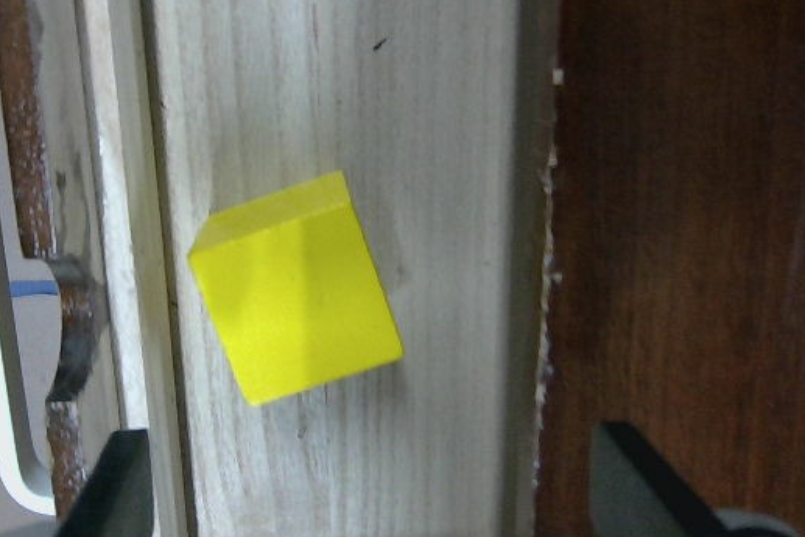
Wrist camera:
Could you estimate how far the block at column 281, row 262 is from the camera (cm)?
20.2 cm.
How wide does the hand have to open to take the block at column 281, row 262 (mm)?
48 mm.
